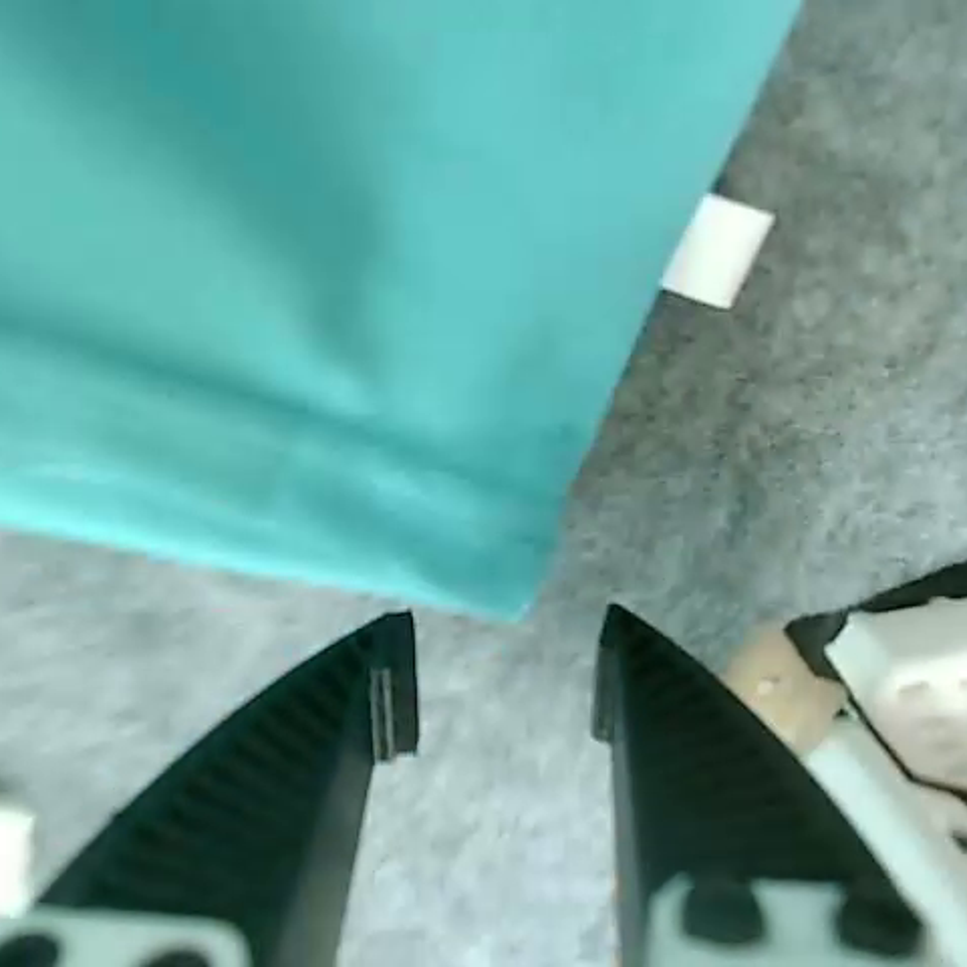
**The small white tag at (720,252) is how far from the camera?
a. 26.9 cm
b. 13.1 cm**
b

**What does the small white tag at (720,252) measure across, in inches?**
0.4 in

